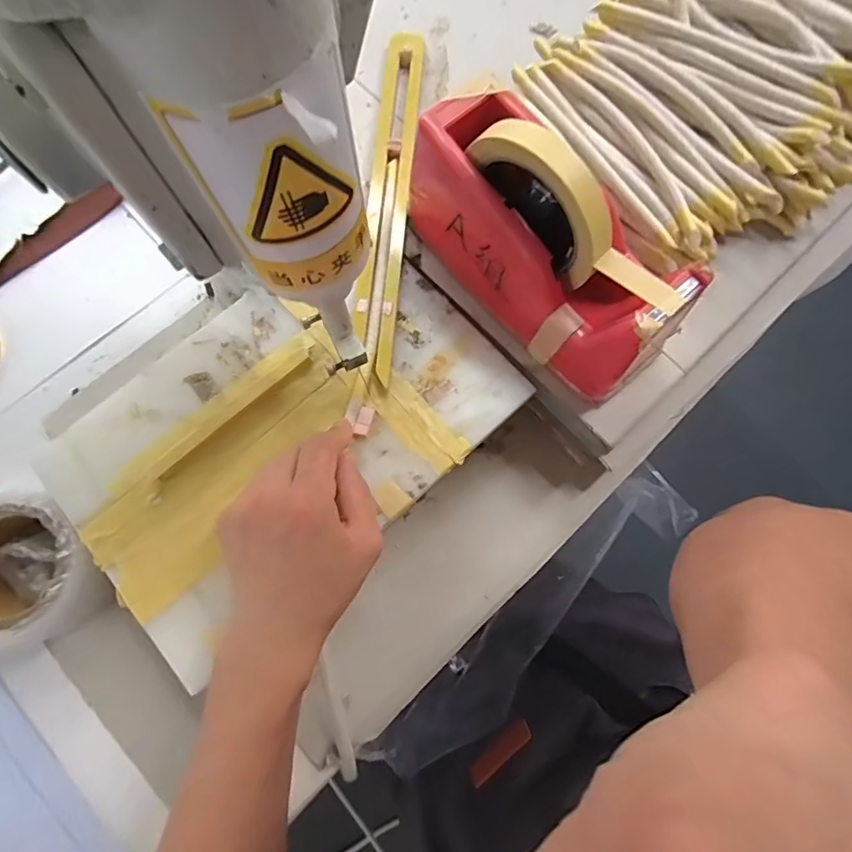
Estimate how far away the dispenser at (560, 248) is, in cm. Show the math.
Endpoints: (417, 126), (659, 351)
Actual size ≈ 20.4 cm
Size in pixels = √((659 - 417)² + (351 - 126)²) = 330 px
Focal length ≈ 490 px
Depth = focal length · actual size / size in pixels = 490 · 20.4 / 330 = 30.3 cm
